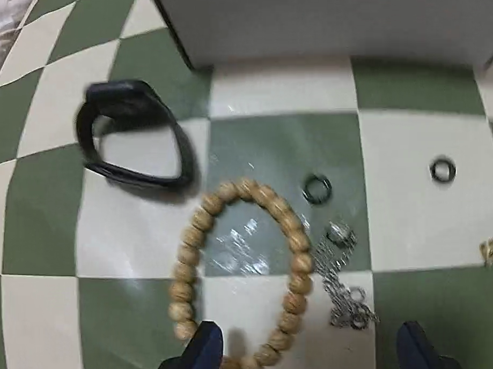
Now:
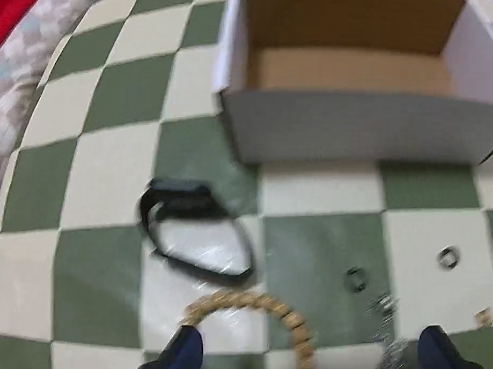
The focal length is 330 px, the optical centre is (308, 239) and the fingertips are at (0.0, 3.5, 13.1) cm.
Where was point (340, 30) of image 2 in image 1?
out of view
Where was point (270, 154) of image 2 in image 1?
[222, 52]
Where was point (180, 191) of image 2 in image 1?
[114, 93]
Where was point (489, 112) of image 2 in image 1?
out of view
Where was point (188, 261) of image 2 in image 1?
[123, 171]
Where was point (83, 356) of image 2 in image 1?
[27, 288]
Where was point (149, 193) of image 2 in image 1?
[88, 102]
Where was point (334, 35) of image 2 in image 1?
out of view
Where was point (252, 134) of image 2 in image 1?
[196, 26]
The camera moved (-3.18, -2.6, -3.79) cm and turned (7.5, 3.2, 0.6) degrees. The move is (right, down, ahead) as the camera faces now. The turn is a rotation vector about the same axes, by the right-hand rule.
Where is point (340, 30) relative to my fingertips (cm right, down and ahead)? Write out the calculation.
Same point in image 1: out of view, so can't triangulate
Depth by eye ~ 22.3 cm
Right of the camera ~ 2.5 cm
Down from the camera ~ -16.7 cm
Offset = (right, down, depth) - fingertips = (2.5, -16.7, 22.3) - (0.0, 3.5, 13.1) = (2.5, -20.2, 9.2) cm
Between the fingers? no
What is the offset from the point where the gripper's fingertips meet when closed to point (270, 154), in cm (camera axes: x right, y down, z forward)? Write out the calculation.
Same point in image 1: (222, 52)
Lens distortion: too large to triangulate
Depth by eye ~ 19.5 cm
Right of the camera ~ -2.3 cm
Down from the camera ~ -5.2 cm
Offset = (right, down, depth) - fingertips = (-2.3, -5.2, 19.5) - (0.0, 3.5, 13.1) = (-2.3, -8.7, 6.4) cm
Between the fingers? no
